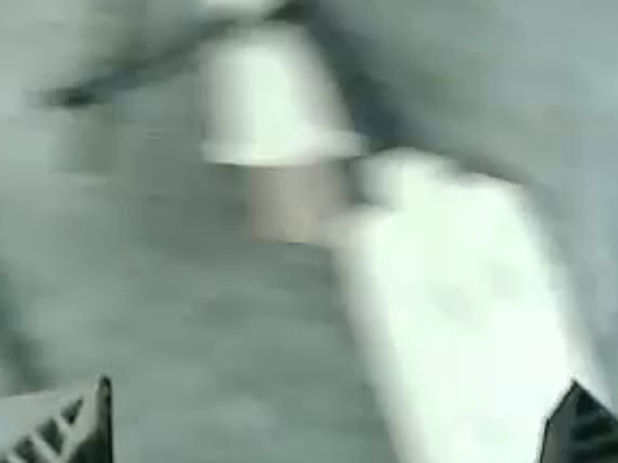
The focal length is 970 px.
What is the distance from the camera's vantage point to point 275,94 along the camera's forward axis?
18.4cm

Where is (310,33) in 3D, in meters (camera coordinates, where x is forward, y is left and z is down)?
(0.186, 0.000, -0.037)

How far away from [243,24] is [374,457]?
0.278ft

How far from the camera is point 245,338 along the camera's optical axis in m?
0.181

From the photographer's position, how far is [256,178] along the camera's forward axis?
0.183 metres

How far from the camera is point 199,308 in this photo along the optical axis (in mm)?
180

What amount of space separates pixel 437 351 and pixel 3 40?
10.0cm

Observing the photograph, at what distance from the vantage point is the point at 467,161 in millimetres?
190

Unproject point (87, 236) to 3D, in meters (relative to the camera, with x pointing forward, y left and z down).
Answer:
(0.177, 0.041, 0.001)

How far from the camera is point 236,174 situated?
0.598ft

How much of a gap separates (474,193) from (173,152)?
58mm

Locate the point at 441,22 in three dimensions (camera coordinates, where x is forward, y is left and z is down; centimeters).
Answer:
(19.0, -2.5, -4.0)

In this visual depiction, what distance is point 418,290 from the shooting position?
187mm

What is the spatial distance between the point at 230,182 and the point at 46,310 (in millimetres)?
41

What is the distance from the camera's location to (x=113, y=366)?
0.177 m

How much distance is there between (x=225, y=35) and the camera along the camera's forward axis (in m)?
0.183
